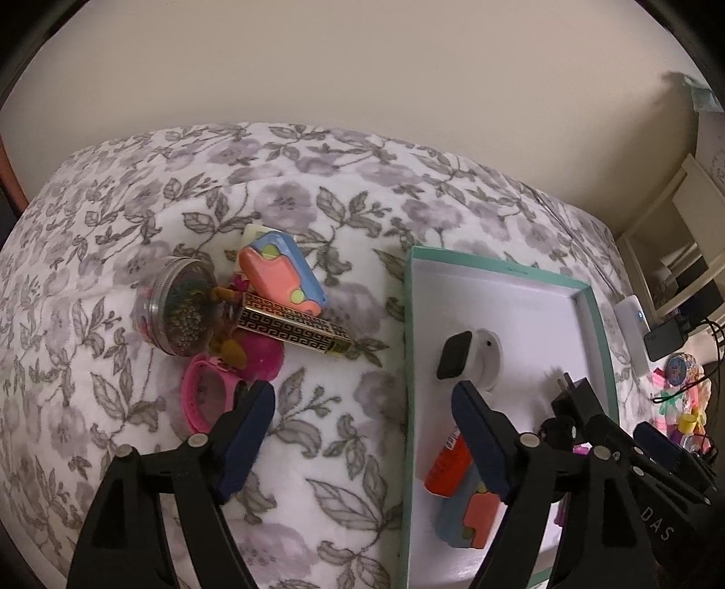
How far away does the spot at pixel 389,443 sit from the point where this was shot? Around 18.2 centimeters.
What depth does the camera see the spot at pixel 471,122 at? Estimated at 32.0 centimeters.
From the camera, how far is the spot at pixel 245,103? Its depth is about 32.6 centimeters.
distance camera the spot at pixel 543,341 Roughly 23.4 centimeters from the viewpoint.
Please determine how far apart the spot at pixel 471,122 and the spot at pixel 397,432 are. They're about 41.5 centimeters apart.
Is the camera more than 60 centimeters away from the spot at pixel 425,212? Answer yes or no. No.
